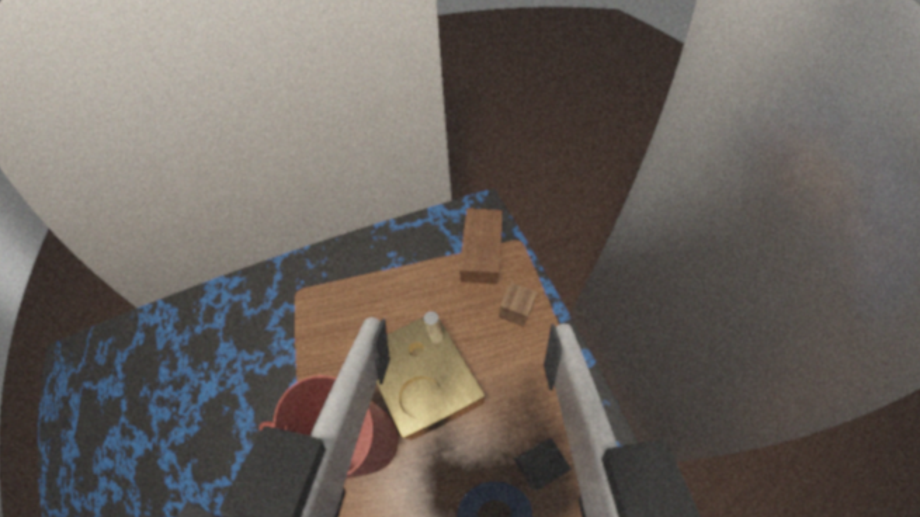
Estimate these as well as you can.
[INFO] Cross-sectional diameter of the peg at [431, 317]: 0.5 in
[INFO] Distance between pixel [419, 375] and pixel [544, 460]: 5.3 in
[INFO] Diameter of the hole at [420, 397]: 1.6 in
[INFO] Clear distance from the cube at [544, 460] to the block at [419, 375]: 2.5 in
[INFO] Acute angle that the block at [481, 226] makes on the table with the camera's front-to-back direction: 10 degrees
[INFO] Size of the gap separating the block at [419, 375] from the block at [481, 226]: 2.4 in
